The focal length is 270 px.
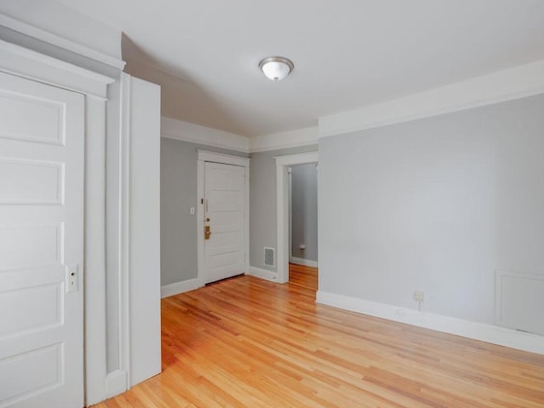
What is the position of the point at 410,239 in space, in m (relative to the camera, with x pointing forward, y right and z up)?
(3.07, 1.62, -0.42)

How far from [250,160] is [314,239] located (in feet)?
7.75

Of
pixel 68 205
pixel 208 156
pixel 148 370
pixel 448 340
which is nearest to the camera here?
pixel 68 205

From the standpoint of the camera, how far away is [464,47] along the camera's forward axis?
6.90 feet

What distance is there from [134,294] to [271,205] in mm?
3100

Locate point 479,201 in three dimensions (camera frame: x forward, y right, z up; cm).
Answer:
(265, 210, 3)

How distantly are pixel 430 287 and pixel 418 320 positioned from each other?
40cm

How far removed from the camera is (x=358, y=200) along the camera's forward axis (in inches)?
137

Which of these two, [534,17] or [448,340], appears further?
[448,340]

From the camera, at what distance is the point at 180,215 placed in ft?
14.0

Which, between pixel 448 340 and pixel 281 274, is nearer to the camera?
pixel 448 340

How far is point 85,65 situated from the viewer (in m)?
1.83

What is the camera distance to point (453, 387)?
197cm

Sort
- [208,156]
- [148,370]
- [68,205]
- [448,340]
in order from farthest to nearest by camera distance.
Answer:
[208,156] > [448,340] > [148,370] > [68,205]

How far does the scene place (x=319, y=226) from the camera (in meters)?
3.89

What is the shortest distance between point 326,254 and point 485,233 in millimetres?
1837

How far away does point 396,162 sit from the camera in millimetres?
3181

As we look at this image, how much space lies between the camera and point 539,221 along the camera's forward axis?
7.77 ft

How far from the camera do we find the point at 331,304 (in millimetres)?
3664

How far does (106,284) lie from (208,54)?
1.97 m

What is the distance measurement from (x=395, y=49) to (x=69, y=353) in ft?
10.6

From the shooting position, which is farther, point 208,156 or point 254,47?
point 208,156

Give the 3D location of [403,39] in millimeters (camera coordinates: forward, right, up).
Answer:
(2012, 1010, 1259)
